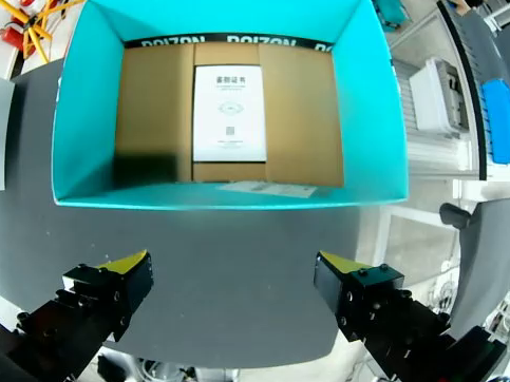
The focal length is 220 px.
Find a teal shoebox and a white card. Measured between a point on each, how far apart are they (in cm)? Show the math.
Teal shoebox: at (77, 108), depth ≈ 22.6 cm
White card: at (229, 113), depth ≈ 34.5 cm
Offset across the image ≈ 19.6 cm
Depth offset = 34.5 - 22.6 = 11.9 cm
Total distance = √(offset across the image² + depth offset²) = √(19.6² + 11.9²) = 22.9 cm
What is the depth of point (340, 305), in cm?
8.0
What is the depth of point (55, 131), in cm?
18.8
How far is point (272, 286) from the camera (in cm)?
35.2
